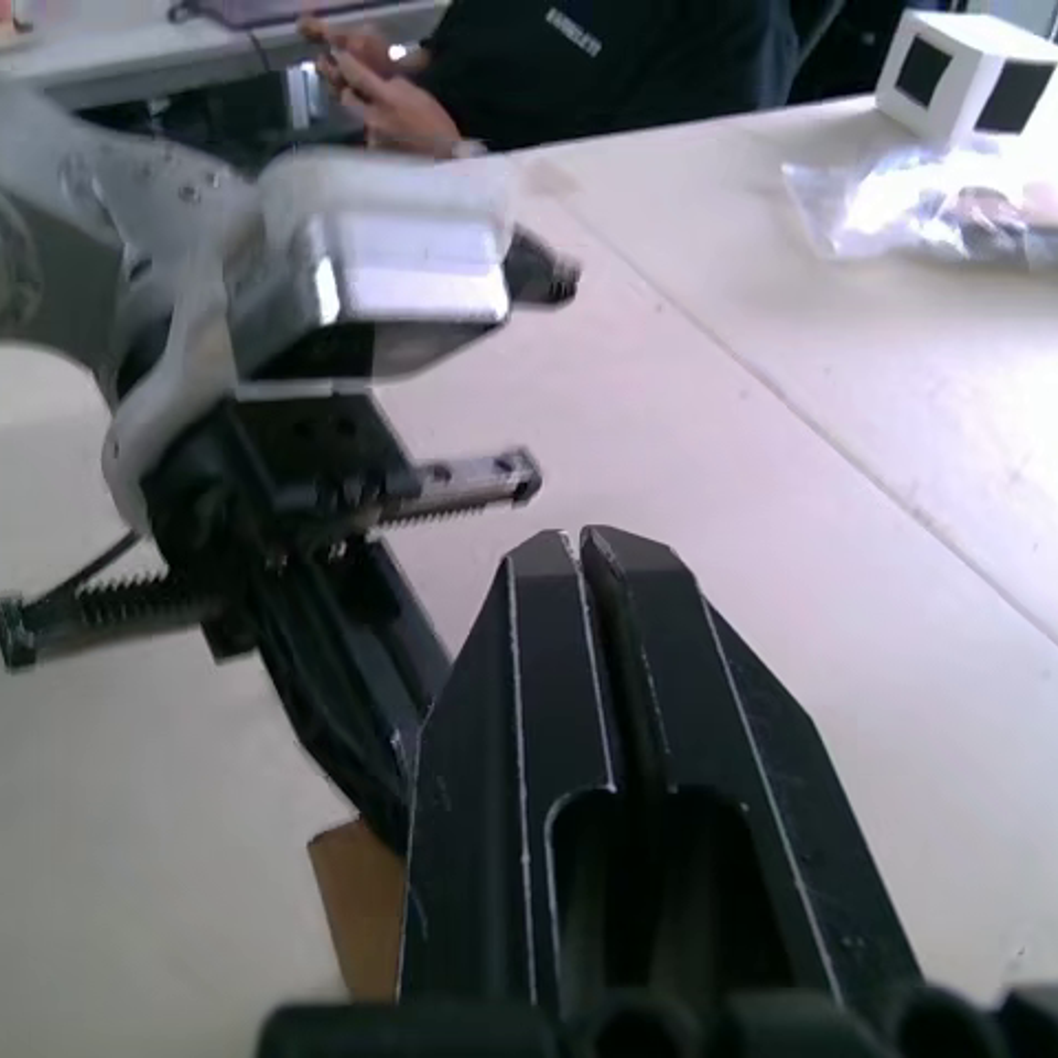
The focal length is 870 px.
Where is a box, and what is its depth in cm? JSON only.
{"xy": [962, 76], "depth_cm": 50.9}
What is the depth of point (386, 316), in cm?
12.7
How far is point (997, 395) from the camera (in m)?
0.38
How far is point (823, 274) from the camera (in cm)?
46.5
